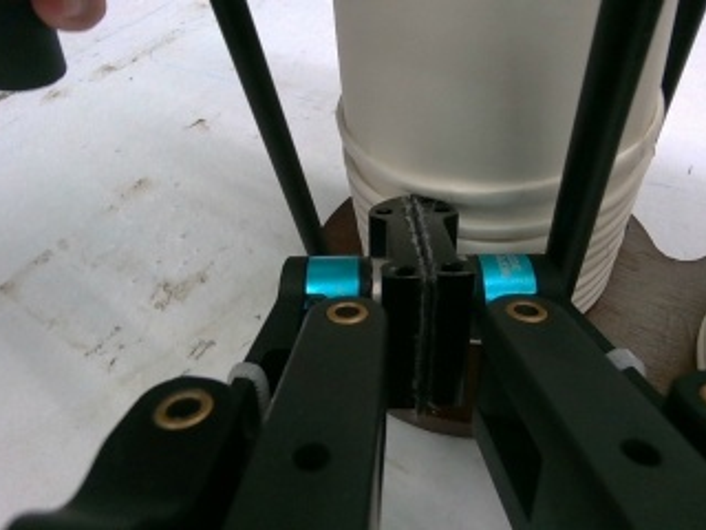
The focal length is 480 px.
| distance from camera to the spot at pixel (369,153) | 10.2 cm |
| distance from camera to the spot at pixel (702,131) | 18.7 cm |
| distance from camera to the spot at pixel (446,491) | 11.7 cm |
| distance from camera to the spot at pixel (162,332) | 16.6 cm |
